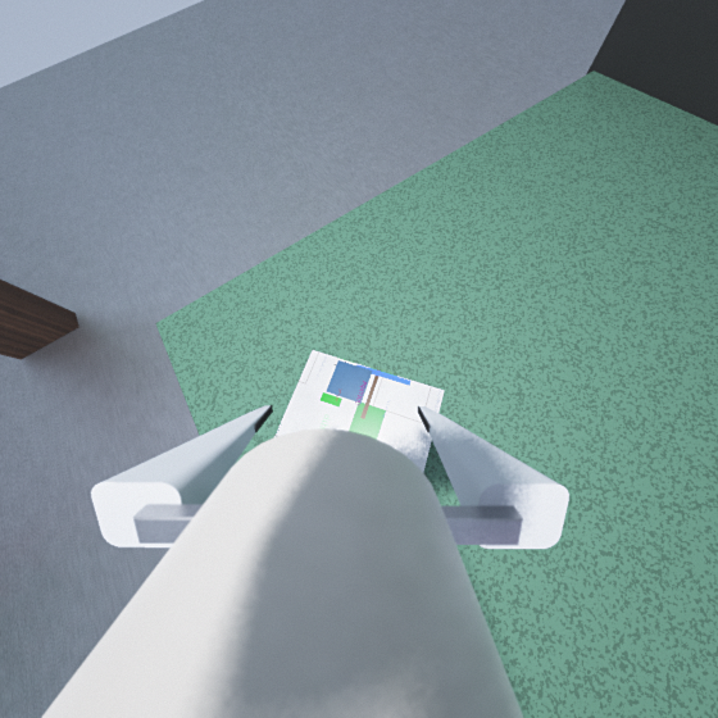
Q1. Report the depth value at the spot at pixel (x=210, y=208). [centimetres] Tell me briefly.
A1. Close to 151.2cm.

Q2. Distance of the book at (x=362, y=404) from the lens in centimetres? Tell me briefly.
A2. I'd say 36.0cm.

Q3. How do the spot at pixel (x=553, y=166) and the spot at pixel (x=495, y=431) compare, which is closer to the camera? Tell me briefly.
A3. The closer one is the spot at pixel (x=495, y=431).

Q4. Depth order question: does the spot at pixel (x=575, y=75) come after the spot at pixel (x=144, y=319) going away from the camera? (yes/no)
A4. yes

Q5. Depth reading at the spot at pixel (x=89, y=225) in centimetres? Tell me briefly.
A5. I'd estimate 156.9cm.

